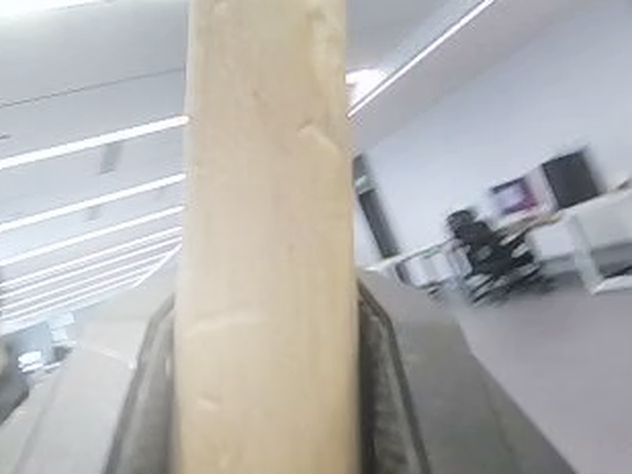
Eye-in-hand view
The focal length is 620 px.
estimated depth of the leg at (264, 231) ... 72 mm
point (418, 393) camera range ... 63 mm
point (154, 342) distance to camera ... 70 mm
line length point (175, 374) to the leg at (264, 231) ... 19 mm
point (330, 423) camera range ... 68 mm
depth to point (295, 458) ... 66 mm
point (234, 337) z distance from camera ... 69 mm
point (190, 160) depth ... 75 mm
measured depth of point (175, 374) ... 70 mm
